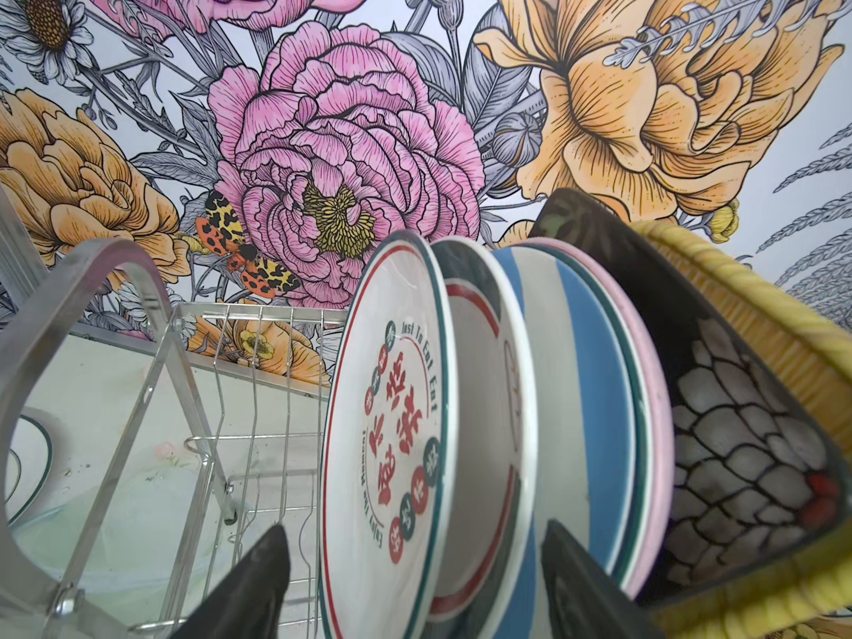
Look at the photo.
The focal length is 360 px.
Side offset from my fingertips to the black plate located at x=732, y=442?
0.115 meters right.
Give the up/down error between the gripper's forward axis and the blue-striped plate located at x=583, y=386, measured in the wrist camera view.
Around 0.010 meters up, I think.
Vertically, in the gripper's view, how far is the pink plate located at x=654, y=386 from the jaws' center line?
The pink plate located at x=654, y=386 is 0.018 meters up.
